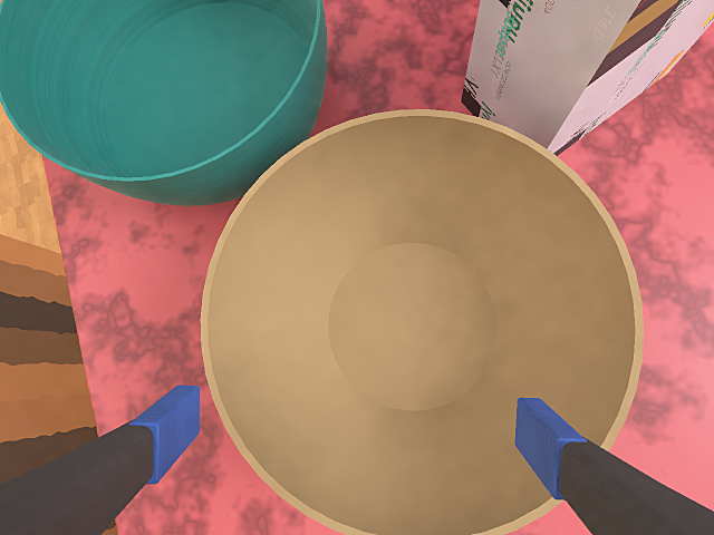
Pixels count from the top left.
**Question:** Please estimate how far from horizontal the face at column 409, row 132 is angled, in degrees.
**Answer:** approx. 73°

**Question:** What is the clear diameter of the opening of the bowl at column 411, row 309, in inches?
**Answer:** approx. 6 inches

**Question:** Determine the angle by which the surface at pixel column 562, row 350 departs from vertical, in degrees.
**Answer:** approx. 34°

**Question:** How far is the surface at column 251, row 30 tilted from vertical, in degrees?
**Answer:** approx. 90°

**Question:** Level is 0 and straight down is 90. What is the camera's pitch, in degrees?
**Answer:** approx. 77°

